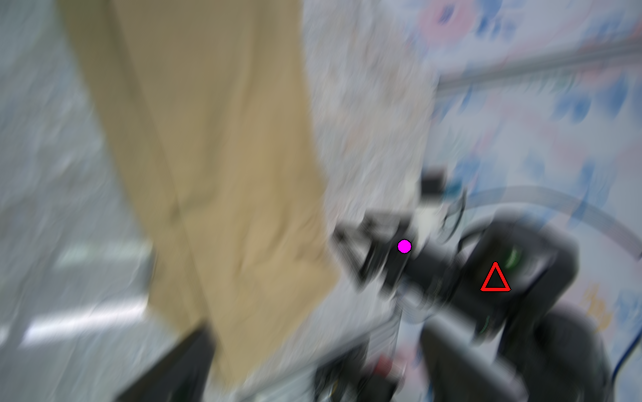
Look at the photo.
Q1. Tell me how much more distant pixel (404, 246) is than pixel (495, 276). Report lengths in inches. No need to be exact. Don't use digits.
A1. Two inches.

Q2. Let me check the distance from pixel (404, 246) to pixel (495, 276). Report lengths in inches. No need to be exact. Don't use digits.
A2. Three inches.

